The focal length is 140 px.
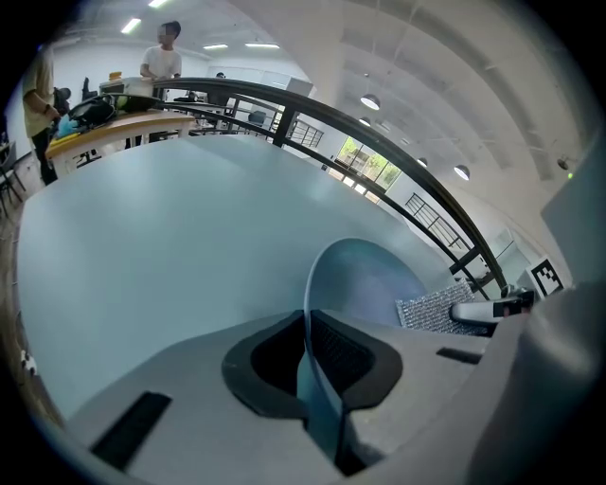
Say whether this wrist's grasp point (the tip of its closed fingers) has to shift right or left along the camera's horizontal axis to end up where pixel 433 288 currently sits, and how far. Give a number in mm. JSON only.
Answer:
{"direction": "right", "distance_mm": 362}

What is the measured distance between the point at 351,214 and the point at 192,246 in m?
0.360

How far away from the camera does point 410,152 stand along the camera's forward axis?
4.817 metres

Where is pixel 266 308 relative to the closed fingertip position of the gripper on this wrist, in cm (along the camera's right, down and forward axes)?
(-4.5, 1.2, 1.7)

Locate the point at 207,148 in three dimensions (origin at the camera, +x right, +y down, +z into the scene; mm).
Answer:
(-265, -253, 306)

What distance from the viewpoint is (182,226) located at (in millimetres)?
138

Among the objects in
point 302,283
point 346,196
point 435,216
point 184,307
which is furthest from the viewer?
point 435,216

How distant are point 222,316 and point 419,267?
499 mm

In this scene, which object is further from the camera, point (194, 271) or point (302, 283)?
point (302, 283)

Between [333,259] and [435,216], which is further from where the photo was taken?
[435,216]

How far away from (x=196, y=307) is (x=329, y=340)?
0.359ft

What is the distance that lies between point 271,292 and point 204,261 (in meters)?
0.076

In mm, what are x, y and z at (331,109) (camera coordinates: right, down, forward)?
(125, -609, 518)

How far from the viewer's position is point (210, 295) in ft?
0.364

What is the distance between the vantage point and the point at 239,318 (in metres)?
0.109

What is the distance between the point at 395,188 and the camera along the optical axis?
616.8 cm

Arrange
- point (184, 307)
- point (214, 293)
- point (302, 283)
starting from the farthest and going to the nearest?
point (302, 283) > point (214, 293) > point (184, 307)

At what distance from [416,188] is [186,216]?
832.6 cm

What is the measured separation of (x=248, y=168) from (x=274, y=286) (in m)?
0.298

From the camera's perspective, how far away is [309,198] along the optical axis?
33.0 centimetres

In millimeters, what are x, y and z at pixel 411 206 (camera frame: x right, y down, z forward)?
(5335, -1682, 6094)

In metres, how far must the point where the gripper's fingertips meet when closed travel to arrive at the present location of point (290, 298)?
0.042

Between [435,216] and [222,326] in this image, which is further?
[435,216]

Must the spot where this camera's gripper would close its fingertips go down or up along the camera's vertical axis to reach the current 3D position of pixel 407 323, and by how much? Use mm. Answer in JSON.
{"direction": "down", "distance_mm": 64}

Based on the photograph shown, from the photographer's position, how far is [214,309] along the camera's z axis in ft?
0.343

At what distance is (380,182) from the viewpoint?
20.441 feet

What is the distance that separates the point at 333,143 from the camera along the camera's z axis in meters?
6.147
